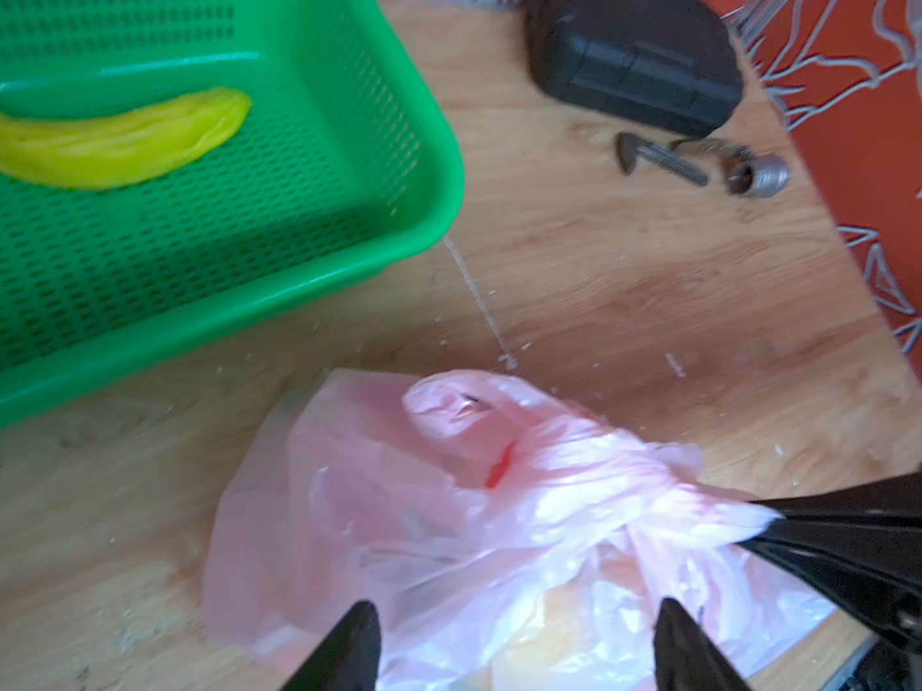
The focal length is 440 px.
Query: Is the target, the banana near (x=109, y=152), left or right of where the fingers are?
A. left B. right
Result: A
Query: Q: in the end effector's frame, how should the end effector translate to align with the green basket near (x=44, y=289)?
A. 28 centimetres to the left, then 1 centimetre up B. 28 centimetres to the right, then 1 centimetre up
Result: A
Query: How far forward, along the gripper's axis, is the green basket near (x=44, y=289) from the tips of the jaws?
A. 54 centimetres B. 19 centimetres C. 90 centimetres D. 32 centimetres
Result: B
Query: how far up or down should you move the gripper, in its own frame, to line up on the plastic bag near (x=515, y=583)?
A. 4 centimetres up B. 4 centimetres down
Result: B
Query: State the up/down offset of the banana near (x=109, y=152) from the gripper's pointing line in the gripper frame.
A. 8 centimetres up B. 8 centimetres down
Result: A
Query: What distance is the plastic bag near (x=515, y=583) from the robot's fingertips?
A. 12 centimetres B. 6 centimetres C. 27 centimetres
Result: B
